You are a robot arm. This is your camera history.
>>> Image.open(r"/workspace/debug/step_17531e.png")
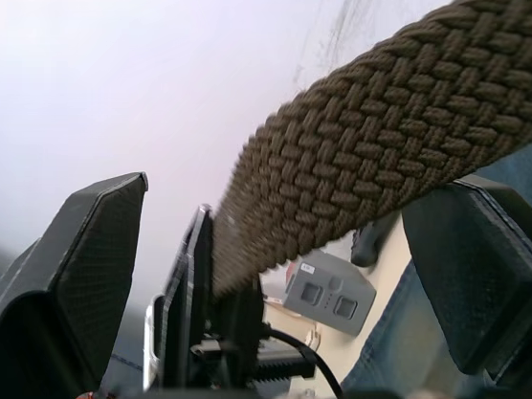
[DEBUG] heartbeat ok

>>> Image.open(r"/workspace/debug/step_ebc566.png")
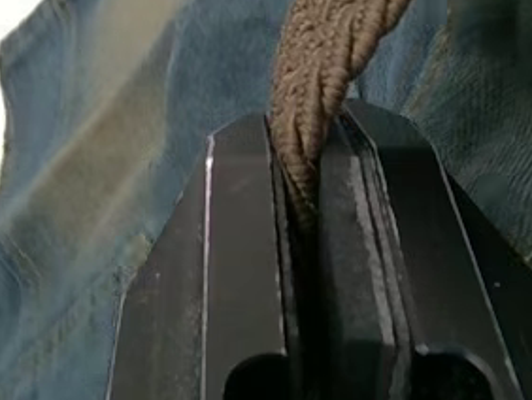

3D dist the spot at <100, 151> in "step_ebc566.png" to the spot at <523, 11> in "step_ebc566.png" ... 0.194 meters.
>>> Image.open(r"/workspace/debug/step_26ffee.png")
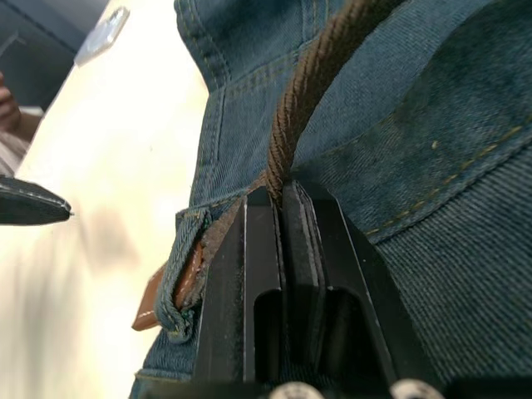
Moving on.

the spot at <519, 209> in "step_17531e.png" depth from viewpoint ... 0.069 meters.
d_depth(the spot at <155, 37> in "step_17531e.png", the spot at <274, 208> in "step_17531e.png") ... 0.597 meters.
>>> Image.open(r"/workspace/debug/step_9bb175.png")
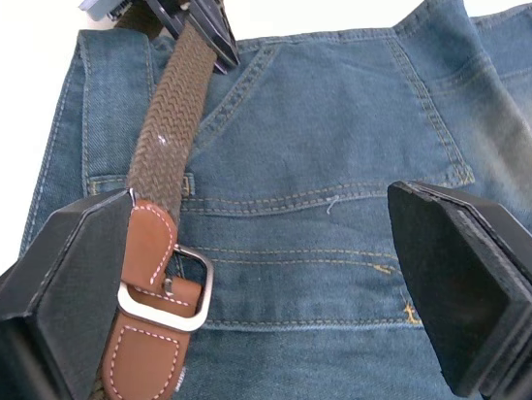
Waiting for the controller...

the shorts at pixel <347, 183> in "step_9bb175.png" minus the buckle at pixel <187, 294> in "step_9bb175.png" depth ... 0.088 meters.
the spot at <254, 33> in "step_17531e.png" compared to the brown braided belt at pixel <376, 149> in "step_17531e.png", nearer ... The brown braided belt at pixel <376, 149> in "step_17531e.png".
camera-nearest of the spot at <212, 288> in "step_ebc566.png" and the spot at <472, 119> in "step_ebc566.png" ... The spot at <212, 288> in "step_ebc566.png".
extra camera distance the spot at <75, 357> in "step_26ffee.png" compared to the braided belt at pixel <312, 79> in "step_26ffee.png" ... 0.127 meters.
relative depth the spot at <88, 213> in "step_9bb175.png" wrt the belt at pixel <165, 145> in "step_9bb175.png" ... -0.093 meters.
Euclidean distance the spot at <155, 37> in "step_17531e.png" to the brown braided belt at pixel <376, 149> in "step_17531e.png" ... 0.715 meters.
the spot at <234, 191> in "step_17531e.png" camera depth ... 0.098 meters.
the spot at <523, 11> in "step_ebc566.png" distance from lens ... 0.091 meters.
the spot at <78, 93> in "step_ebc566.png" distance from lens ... 0.324 meters.
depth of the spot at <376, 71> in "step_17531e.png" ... 0.064 meters.
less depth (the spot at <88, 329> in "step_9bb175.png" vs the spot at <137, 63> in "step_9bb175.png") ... The spot at <88, 329> in "step_9bb175.png".
